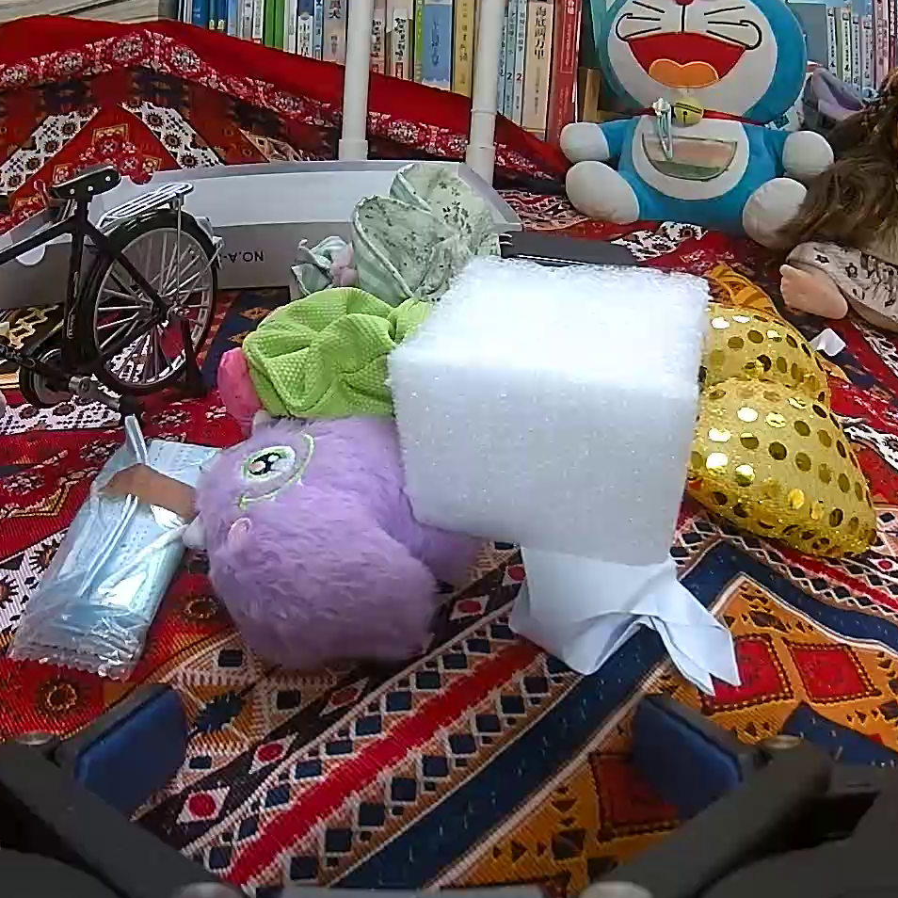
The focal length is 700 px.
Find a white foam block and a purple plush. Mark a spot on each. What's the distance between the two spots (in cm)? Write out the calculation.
White foam block: pixel (544, 392), depth ≈ 13.0 cm
Purple plush: pixel (325, 570), depth ≈ 15.1 cm
Difference in the image plane ≈ 5.6 cm
Depth difference = 15.1 - 13.0 = 2.1 cm
Straight-line distance = √(difference in the image plane² + depth difference²) = √(5.6² + 2.1²) = 6.0 cm
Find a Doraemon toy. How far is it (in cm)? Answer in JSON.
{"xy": [701, 43], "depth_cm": 39.7}
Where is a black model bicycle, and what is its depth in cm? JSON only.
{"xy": [131, 332], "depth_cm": 22.6}
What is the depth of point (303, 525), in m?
0.157
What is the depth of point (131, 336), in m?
0.226
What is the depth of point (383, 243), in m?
0.257
